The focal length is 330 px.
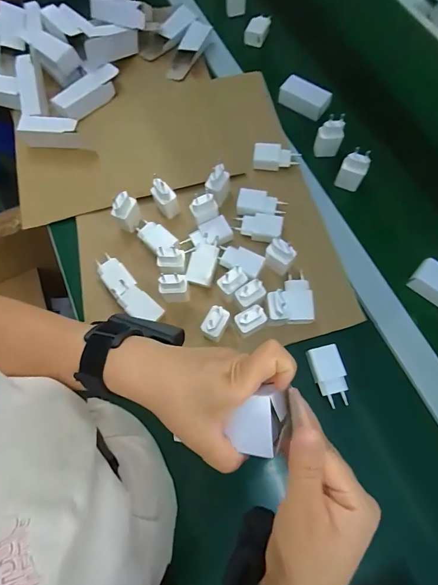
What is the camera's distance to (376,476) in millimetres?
519

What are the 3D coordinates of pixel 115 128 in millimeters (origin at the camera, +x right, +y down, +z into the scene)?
(-218, -345, 695)

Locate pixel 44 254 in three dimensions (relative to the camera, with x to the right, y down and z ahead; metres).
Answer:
(-0.426, -0.092, 0.804)

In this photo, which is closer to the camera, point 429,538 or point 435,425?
point 429,538

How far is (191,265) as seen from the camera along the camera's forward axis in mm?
496

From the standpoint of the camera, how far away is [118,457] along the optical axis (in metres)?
0.310

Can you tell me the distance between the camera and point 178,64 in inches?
25.98

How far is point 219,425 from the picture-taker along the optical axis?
23.3cm

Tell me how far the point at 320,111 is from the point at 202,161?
29.9 centimetres

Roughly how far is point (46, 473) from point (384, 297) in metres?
0.551

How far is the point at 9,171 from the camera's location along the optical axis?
142.7 centimetres

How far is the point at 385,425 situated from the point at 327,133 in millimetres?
501

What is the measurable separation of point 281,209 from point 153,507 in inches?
17.36

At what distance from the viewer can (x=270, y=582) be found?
20.8 centimetres

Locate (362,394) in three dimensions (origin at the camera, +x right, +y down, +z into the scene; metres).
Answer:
(0.251, 0.178, 0.580)

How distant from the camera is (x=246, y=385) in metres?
0.230

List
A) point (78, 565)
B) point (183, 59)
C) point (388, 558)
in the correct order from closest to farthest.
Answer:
point (78, 565) → point (388, 558) → point (183, 59)

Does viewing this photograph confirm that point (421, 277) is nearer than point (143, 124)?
Yes

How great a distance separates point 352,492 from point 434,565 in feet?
1.196

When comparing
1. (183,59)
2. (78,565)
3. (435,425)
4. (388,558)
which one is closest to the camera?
(78,565)

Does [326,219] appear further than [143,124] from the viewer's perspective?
No

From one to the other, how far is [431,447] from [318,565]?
16.38 inches

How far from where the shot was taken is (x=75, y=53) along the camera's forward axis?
0.604 metres
